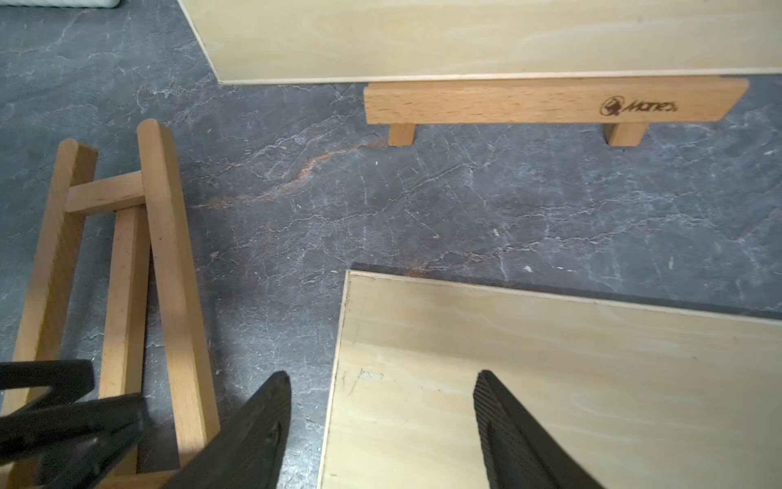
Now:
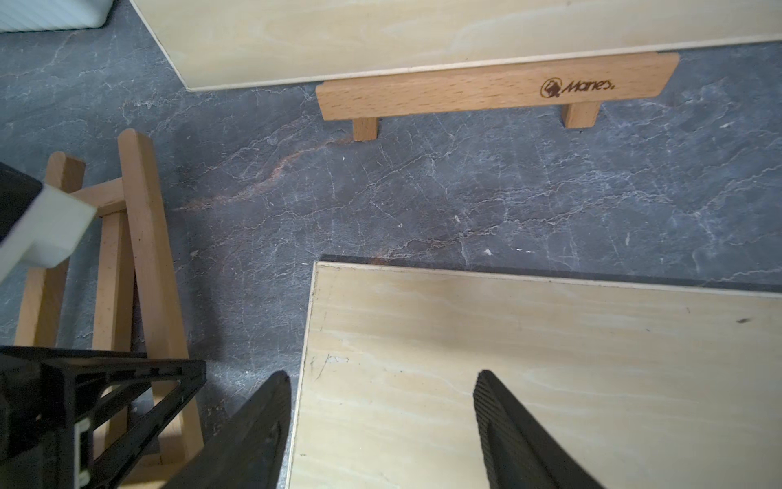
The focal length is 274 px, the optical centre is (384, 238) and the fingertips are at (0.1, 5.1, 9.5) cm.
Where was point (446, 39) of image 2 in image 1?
[506, 47]
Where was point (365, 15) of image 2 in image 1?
[426, 17]
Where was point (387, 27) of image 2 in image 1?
[447, 31]
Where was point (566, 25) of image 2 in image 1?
[634, 42]
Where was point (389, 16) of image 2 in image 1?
[451, 20]
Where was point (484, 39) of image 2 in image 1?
[547, 50]
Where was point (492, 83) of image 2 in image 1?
[553, 97]
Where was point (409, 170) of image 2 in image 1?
[446, 180]
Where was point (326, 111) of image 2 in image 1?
[371, 115]
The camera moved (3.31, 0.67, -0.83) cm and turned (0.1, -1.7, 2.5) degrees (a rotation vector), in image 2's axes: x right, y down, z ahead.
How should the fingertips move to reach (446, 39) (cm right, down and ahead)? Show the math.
Match in image 1: (506, 47)
Lens distortion: small
Corrected for the turn = (506, 47) rotated by (-0.1, 1.7, -2.5) degrees = (507, 40)
Shift in x = 507 - 446 = 61 px
Pixels from centre = 507 - 384 = 123 px
Depth = (focal length × move right - pixels from centre × move ahead) / shift = (274 × 3.31 - 123 × (-0.83)) / 61 = (906.94 - (-102.09)) / 61 = 1009.03 / 61 = 16.5 cm
Right of the camera ≈ 3.7 cm
Down from the camera ≈ -11.2 cm
Offset = (right, down, depth) - fingertips = (3.7, -11.2, 16.5) - (0.1, 5.1, 9.5) = (3.6, -16.3, 7.0) cm
Is that point where the fingertips would close? no
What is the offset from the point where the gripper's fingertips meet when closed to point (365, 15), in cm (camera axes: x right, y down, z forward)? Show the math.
Match in image 1: (426, 17)
Lens distortion: small
Corrected for the turn = (426, 17) rotated by (-0.1, 1.7, -2.5) degrees = (425, 15)
Shift in x = 425 - 365 = 60 px
Pixels from centre = 425 - 384 = 41 px
Depth = (focal length × move right - pixels from centre × move ahead) / shift = (274 × 3.31 - 41 × (-0.83)) / 60 = (906.94 - (-34.03)) / 60 = 940.97 / 60 = 15.7 cm
Right of the camera ≈ -1.1 cm
Down from the camera ≈ -11.9 cm
Offset = (right, down, depth) - fingertips = (-1.1, -11.9, 15.7) - (0.1, 5.1, 9.5) = (-1.2, -17.0, 6.2) cm
Is that point where the fingertips would close? no
